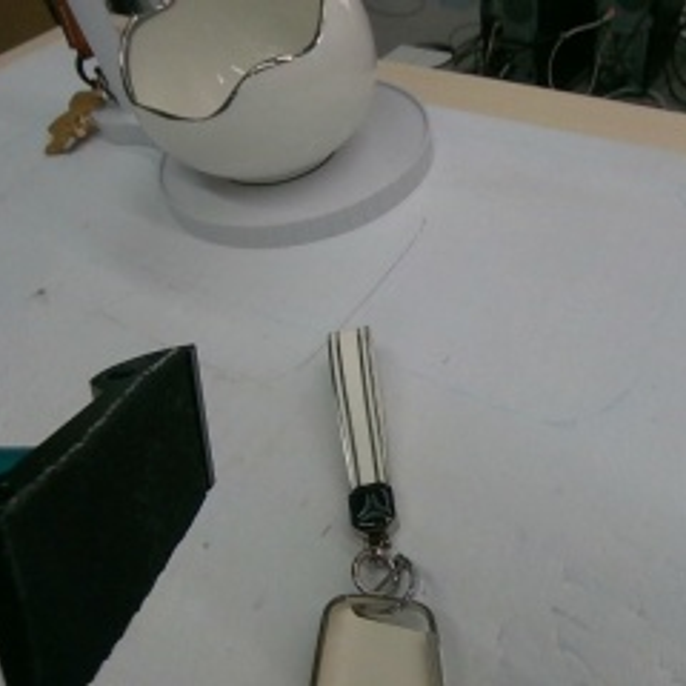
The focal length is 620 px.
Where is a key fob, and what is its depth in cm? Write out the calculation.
Location: (378, 650)
Edges: (318, 640), (438, 640)
Size in the image = 438 - 318 = 120 px
Actual size ~ 3.6 cm
Depth = focal length * actual size / size in the image = 620 * 3.6 / 120 = 18.6 cm
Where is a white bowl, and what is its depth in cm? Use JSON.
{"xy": [247, 78], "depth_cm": 28.1}
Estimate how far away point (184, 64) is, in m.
0.352
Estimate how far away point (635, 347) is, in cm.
26.6
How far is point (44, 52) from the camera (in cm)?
55.2
